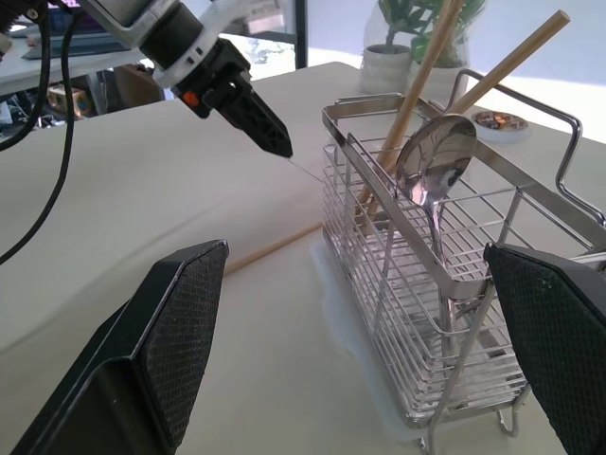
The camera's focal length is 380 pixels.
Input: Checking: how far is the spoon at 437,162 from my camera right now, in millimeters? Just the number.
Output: 187
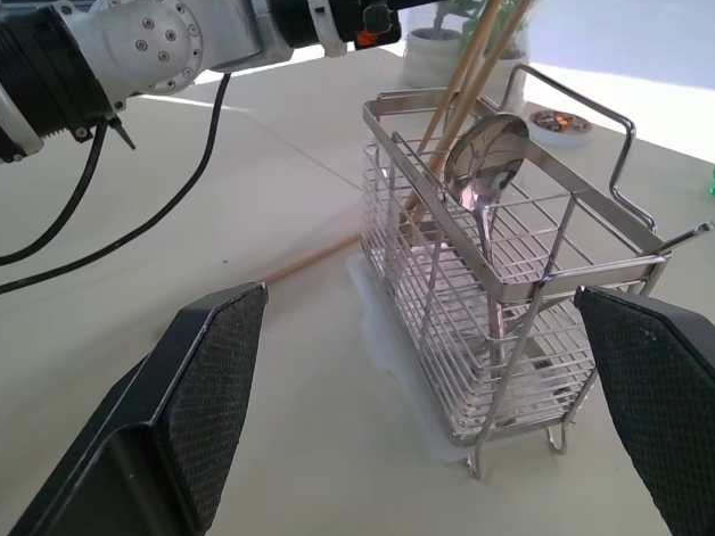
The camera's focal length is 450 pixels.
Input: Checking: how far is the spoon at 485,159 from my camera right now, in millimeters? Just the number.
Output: 219
